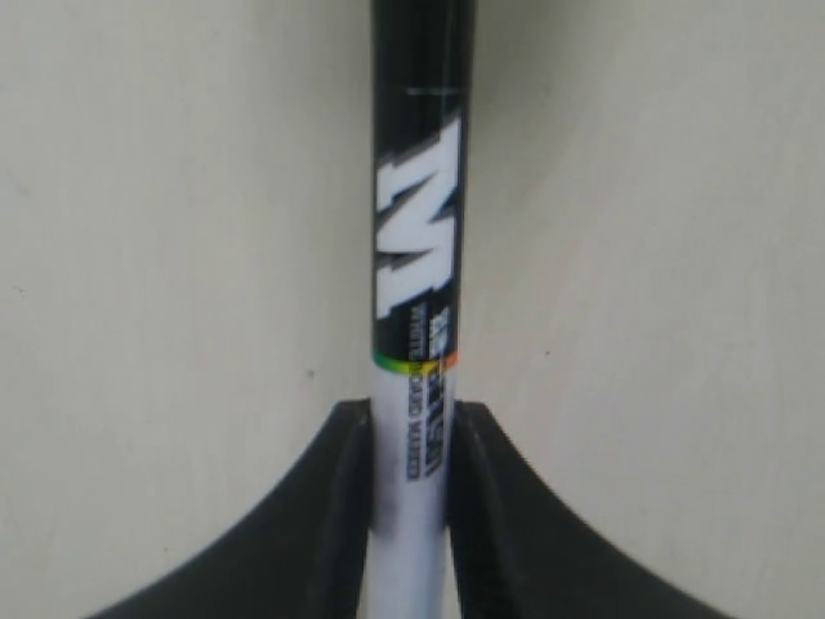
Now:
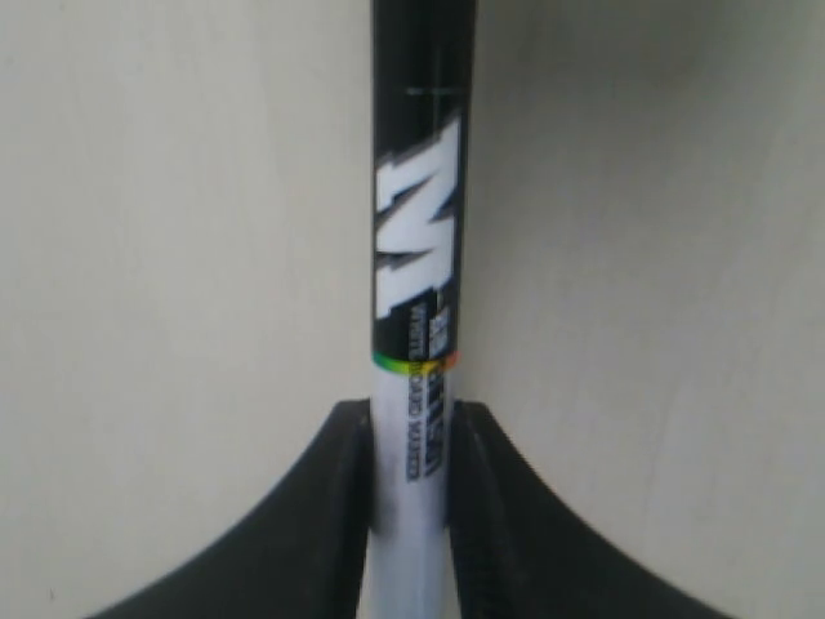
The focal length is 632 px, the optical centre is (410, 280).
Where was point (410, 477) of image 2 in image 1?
moved
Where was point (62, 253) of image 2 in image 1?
out of view
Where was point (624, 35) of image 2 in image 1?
out of view
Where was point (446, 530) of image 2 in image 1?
moved
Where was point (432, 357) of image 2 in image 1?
moved
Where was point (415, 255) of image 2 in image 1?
moved
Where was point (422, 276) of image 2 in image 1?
moved
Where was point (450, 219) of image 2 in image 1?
moved
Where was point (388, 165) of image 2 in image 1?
moved
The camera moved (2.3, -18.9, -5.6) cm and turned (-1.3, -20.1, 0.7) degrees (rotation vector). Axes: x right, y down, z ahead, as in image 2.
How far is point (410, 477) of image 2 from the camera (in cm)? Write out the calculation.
In image 1: it moved, so can't triangulate
Depth by eye ≈ 10.4 cm
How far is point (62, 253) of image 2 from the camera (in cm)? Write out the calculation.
In image 1: out of view, so can't triangulate
Depth by eye ≈ 17.3 cm
